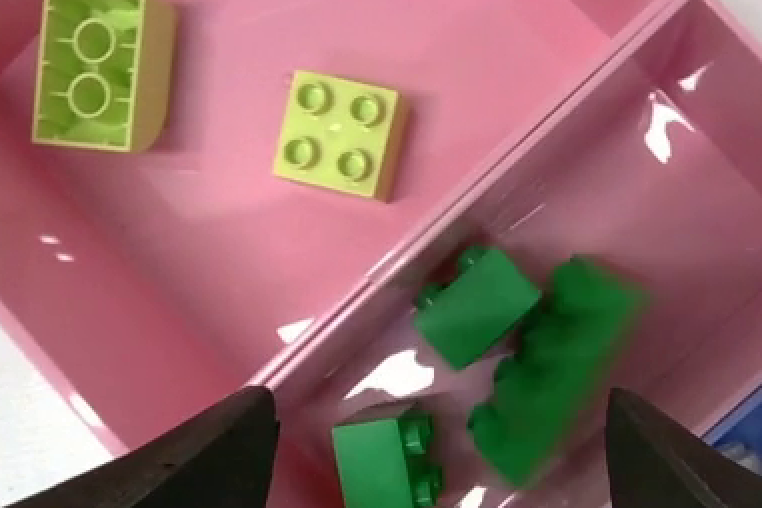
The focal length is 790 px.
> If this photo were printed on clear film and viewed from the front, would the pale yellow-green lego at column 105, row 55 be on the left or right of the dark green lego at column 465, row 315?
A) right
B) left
B) left
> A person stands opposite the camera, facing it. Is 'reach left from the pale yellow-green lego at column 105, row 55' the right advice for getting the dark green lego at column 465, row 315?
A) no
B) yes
B) yes
